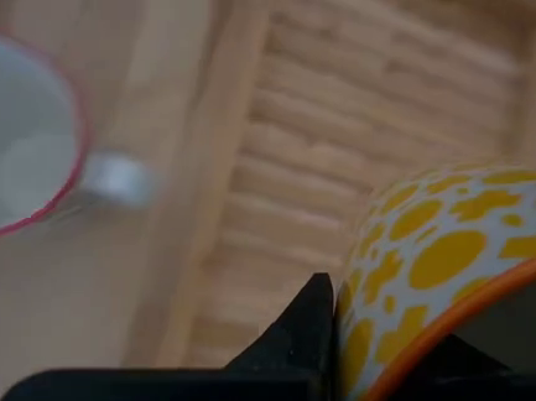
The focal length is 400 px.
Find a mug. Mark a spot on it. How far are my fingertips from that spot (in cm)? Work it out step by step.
Where the fingertips would meet: at (348, 296), depth ≈ 11.0 cm
Mug: at (1, 156), depth ≈ 15.8 cm
Ahead = object depth − fingertip depth = 15.8 − 11.0 = 4.8 cm
Right of the fingertips ≈ -13.3 cm
Down from the fingertips ≈ -4.7 cm
Straight-line distance = √(ahead² + right² + down²) = √(4.8² + (-13.3)² + (-4.7)²) = 14.9 cm
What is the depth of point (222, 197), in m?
0.278
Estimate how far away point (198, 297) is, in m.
0.270
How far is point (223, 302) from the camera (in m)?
0.274
